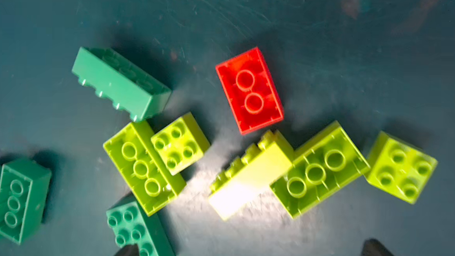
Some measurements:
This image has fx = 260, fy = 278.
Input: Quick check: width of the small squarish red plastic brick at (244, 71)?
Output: 3.2 cm
